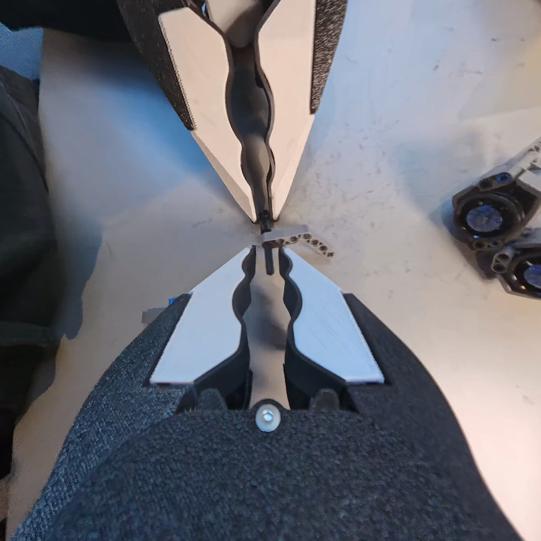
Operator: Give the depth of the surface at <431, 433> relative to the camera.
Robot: around 5.3 centimeters
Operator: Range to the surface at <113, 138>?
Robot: around 17.8 centimeters
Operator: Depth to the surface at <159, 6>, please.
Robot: around 9.1 centimeters
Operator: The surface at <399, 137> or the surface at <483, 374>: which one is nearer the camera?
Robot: the surface at <483, 374>
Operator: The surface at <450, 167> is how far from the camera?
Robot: around 16.4 centimeters
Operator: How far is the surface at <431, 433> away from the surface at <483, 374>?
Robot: around 13.9 centimeters
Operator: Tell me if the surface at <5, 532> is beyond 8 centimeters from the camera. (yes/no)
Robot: yes
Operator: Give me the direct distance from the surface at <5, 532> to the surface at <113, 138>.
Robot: around 28.1 centimeters
